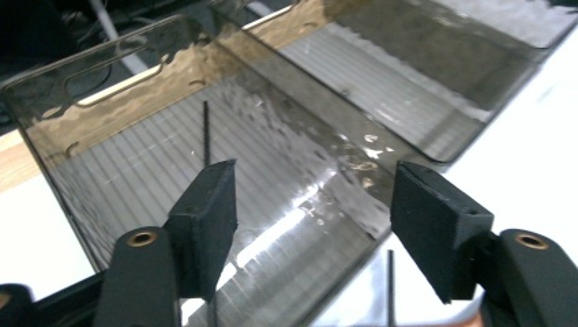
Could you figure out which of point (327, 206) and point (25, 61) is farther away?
Point (25, 61).
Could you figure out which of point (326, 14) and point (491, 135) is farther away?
Point (326, 14).
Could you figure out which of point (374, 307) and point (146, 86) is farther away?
Point (146, 86).
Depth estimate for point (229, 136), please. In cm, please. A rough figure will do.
Around 29 cm.
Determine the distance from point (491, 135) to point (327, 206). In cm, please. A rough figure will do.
Around 19 cm.
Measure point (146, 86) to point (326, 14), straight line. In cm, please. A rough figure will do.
Around 24 cm.
